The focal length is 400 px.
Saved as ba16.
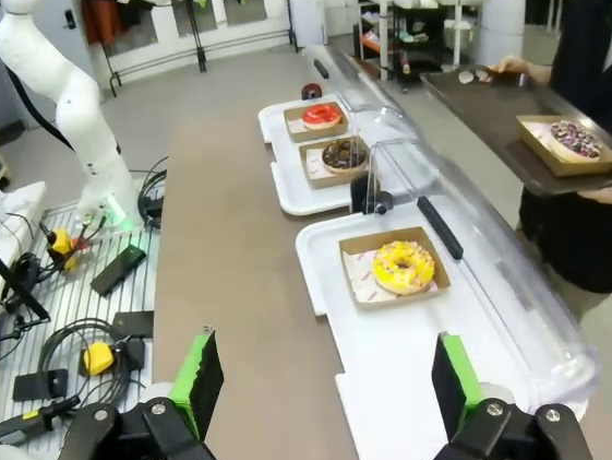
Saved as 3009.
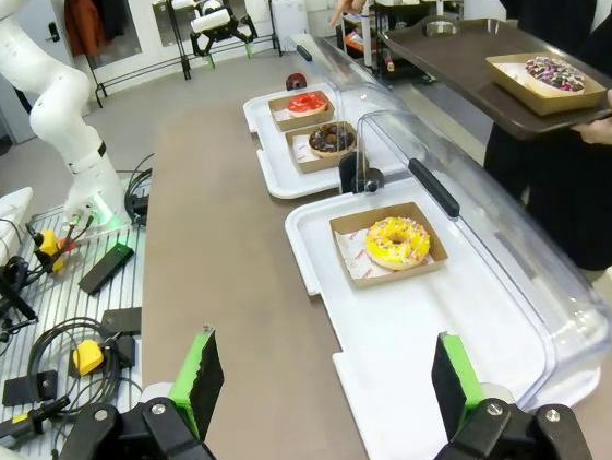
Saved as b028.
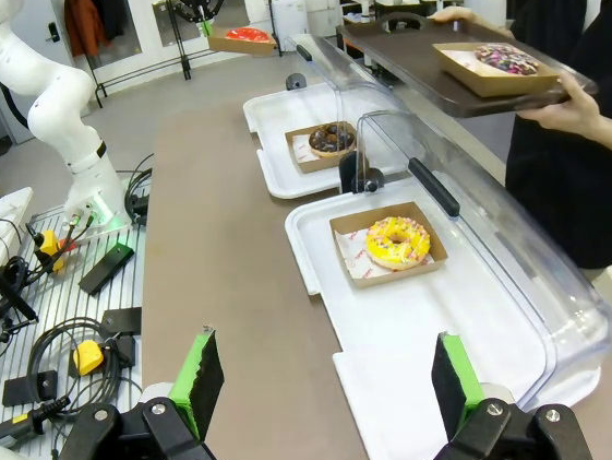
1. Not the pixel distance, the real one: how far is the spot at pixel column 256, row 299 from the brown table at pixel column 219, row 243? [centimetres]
14.3 centimetres.
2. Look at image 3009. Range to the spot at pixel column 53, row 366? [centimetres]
66.3 centimetres.
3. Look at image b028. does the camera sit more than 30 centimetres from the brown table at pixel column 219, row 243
Yes.
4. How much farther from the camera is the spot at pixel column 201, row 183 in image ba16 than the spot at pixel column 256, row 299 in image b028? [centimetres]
29.0 centimetres.
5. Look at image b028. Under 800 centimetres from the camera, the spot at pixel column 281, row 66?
Yes.
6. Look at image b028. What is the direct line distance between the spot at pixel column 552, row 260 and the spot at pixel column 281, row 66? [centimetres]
359.2 centimetres.
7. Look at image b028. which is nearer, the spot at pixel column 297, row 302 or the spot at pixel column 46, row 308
The spot at pixel column 297, row 302.
